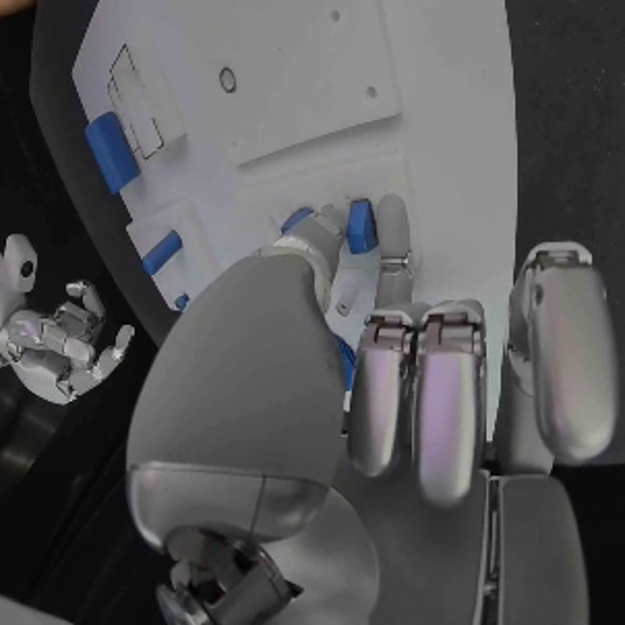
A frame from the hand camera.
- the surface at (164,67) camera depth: 6 inches
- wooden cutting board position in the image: No wooden cutting board in this image
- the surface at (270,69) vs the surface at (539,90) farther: The surface at (270,69)
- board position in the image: (336,7)
